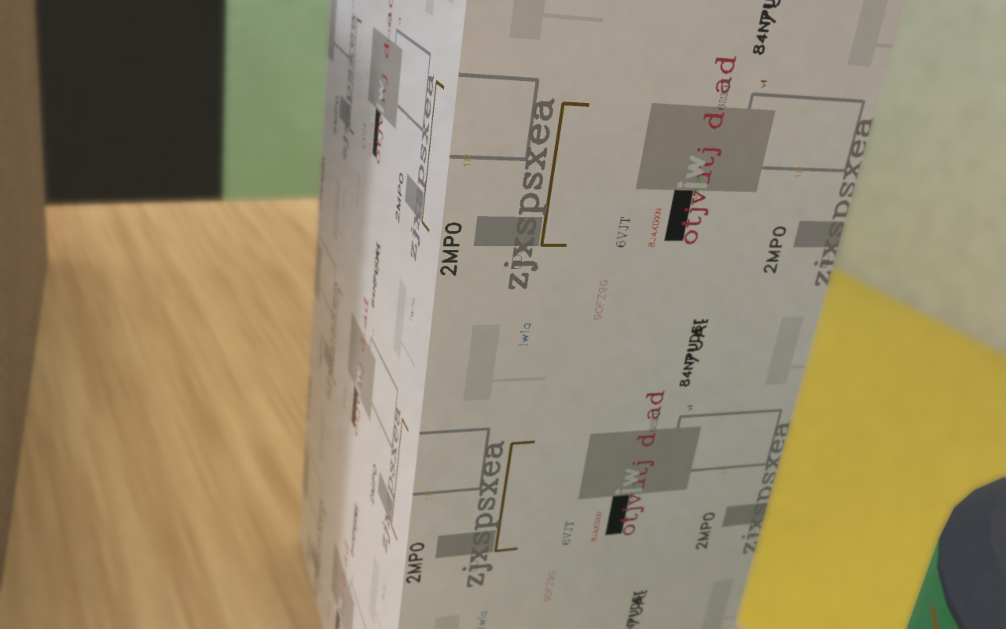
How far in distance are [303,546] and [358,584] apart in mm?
67

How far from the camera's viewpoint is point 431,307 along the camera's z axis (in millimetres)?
149

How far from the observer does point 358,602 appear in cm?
20.0

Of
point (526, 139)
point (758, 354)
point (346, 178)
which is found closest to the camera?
point (526, 139)

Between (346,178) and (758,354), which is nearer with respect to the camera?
(758,354)

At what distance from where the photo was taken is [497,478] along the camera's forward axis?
6.50 inches

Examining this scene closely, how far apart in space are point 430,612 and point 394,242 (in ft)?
0.21

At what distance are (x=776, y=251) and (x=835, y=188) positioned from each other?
1.4cm

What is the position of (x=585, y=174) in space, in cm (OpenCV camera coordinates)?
(1.2, -2.0, 14.7)

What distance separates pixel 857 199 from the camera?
3141 mm

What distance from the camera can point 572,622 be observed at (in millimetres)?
184

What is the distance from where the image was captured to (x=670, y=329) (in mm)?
164

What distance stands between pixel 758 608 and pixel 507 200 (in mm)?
1587

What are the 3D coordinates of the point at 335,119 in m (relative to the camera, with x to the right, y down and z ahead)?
(-0.035, -0.041, 0.212)

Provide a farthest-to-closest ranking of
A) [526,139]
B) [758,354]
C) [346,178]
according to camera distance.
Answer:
[346,178]
[758,354]
[526,139]

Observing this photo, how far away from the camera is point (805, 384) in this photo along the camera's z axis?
2404 mm

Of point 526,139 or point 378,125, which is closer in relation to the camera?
point 526,139

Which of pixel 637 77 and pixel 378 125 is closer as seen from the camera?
pixel 637 77

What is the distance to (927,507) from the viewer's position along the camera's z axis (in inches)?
76.93

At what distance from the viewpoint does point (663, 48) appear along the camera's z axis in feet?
0.47

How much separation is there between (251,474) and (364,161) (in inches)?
5.44

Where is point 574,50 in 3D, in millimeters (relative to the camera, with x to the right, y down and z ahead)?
(10, -36, 139)

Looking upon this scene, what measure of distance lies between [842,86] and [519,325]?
6.2cm
